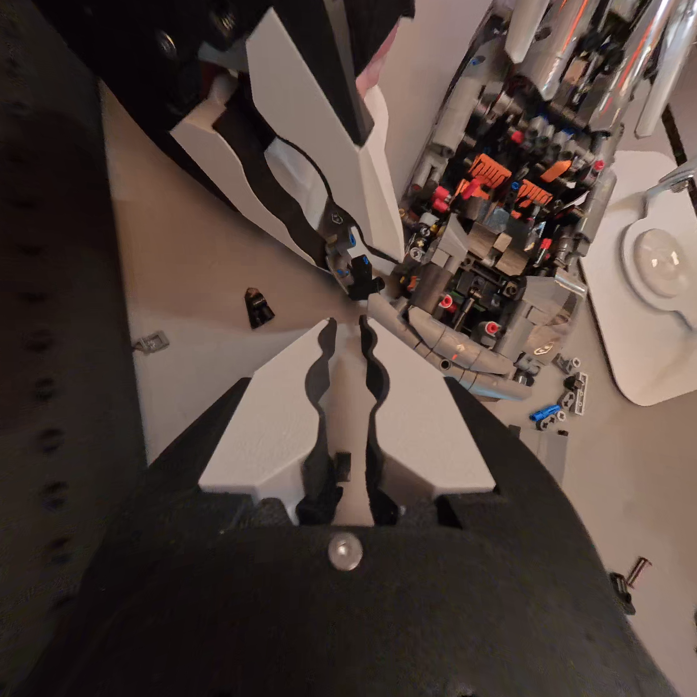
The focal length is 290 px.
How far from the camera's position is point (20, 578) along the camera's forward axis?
11.2cm

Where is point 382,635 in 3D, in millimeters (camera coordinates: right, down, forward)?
(5, 40, 41)

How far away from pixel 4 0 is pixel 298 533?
0.269 m

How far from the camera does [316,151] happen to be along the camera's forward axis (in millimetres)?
108

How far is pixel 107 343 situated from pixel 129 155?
4.33 inches

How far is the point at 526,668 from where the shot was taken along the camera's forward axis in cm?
3.8

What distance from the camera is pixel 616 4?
15.7 centimetres

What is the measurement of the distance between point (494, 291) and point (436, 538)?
15.8 cm

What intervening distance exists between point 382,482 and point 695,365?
1.140 ft

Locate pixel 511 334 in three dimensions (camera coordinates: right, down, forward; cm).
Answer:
(9.0, -0.8, 16.2)

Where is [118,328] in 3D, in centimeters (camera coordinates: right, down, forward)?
(-11.4, -1.0, 14.5)

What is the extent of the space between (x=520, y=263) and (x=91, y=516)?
0.807 feet

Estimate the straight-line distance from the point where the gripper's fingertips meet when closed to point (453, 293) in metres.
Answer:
0.066

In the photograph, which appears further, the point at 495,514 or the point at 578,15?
the point at 578,15

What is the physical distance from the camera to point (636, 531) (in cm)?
21.8

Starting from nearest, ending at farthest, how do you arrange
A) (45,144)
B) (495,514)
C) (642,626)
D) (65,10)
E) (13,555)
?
(495,514)
(65,10)
(13,555)
(45,144)
(642,626)

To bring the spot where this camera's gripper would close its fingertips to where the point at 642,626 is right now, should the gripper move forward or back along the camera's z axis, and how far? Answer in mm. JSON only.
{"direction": "forward", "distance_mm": 54}

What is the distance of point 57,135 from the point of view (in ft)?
0.465

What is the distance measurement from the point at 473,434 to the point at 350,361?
0.367 feet

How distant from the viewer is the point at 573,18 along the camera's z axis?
158mm

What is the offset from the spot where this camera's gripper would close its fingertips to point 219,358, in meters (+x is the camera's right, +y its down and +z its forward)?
(-0.072, 0.021, 0.010)

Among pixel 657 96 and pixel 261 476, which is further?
pixel 657 96

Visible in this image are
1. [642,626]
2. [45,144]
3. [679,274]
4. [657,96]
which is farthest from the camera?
[679,274]

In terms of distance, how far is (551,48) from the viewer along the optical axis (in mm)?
159

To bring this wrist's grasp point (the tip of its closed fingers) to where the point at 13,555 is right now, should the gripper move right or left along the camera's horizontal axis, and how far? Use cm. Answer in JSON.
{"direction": "left", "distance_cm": 13.0}

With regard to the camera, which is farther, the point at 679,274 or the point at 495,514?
the point at 679,274

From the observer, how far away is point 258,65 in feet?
0.294
